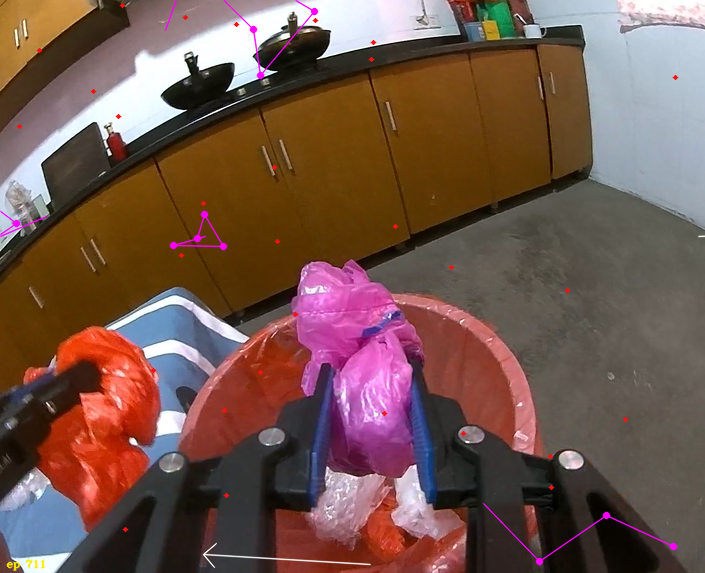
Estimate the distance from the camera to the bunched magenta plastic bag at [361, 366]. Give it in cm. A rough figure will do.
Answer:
Approximately 11 centimeters.
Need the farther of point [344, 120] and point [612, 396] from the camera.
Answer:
Point [344, 120].
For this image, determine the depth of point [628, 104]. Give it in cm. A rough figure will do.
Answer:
Approximately 96 centimeters.
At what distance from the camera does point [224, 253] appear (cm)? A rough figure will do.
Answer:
Approximately 111 centimeters.
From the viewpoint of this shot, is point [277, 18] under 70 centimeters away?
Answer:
No.
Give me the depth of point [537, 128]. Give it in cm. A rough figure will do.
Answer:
Approximately 119 centimeters.
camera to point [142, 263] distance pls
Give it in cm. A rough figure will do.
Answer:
Approximately 102 centimeters.
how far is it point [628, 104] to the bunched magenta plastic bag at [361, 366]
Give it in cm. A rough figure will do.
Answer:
Approximately 174 centimeters.
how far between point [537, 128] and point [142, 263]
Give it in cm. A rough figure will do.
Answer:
Approximately 168 centimeters.
